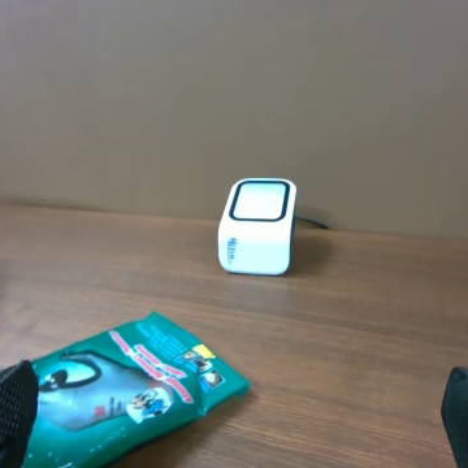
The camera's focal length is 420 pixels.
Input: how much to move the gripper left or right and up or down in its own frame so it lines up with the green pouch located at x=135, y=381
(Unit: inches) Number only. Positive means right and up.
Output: (-3.3, -6.8)
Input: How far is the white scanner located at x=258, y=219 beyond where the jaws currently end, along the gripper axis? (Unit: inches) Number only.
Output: 16.3
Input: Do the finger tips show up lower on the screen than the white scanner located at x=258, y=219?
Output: yes
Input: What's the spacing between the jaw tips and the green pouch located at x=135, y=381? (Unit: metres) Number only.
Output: 0.263
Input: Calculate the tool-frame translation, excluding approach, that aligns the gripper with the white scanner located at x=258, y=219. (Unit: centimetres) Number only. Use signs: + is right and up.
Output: (1.9, -13.1)
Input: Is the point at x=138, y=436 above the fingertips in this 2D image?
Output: no
